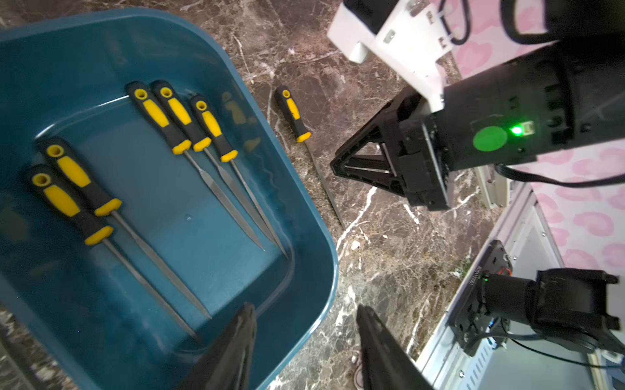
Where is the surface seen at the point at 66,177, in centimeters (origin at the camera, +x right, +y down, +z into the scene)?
(-17.0, -1.1, 15.6)

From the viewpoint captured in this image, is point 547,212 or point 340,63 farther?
point 547,212

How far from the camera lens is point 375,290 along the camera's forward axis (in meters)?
0.286

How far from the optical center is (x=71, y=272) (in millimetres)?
143

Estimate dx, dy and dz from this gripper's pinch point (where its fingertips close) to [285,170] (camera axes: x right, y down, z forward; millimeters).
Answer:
(-16, -69, 86)

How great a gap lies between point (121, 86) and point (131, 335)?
183 mm

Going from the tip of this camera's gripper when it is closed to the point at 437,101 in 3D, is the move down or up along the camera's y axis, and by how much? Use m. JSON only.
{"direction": "up", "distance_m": 0.104}

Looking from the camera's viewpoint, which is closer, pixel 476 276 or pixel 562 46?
pixel 562 46

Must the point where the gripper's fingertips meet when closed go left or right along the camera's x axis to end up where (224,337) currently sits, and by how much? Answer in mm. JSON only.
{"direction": "left", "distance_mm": 28}

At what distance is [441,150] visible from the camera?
0.484ft

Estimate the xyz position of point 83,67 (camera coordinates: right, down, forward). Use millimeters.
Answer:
(-153, -83, 151)

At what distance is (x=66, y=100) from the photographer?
16.1cm

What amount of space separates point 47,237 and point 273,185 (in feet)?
0.515

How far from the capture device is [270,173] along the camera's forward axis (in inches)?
7.93

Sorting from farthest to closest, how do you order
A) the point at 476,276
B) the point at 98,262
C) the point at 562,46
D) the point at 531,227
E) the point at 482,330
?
the point at 531,227
the point at 476,276
the point at 482,330
the point at 98,262
the point at 562,46

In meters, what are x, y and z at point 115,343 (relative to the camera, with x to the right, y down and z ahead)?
(-0.122, 0.090, 0.140)

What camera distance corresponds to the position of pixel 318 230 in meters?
0.189

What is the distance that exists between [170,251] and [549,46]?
0.911ft

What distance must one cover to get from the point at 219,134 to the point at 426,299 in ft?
1.151

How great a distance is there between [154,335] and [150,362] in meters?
0.020

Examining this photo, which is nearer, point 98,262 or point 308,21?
point 98,262

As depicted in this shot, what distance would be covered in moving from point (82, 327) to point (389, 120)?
0.223m

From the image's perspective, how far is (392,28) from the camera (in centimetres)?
13.5

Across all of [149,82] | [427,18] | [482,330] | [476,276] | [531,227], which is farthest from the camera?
[531,227]

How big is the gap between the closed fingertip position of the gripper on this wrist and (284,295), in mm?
131

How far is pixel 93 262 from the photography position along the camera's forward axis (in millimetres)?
163

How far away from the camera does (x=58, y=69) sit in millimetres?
142
